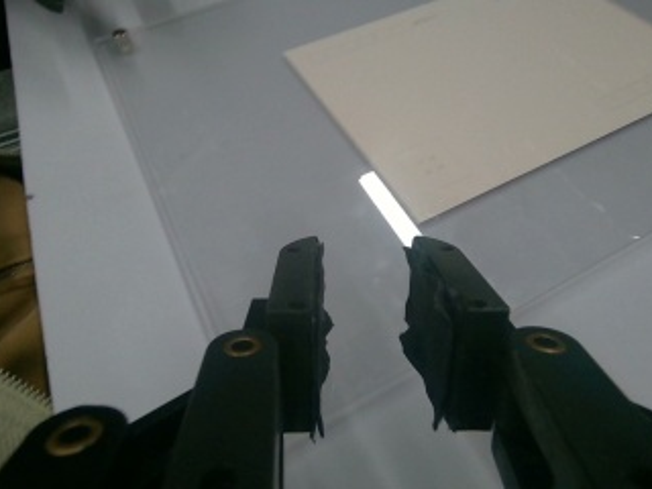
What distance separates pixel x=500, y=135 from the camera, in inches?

8.0 in

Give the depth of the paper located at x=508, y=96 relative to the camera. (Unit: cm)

21.9 cm

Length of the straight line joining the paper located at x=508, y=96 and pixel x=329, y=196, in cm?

10.8 cm

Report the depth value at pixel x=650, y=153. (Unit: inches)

7.7 in

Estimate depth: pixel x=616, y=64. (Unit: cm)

23.0 cm

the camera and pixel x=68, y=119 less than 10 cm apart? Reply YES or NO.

NO

